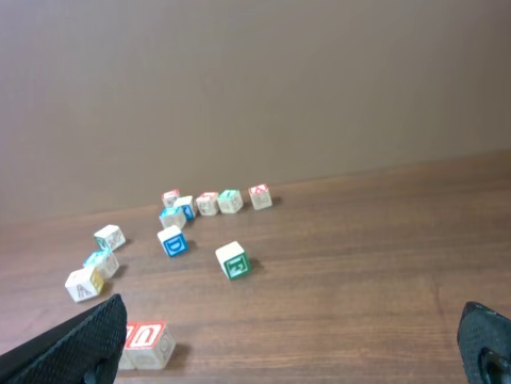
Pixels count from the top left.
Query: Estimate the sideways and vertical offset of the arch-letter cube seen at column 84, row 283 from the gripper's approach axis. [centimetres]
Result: It's 27 cm left and 22 cm down in the gripper's frame.
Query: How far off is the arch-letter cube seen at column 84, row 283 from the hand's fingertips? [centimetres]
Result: Something like 44 cm.
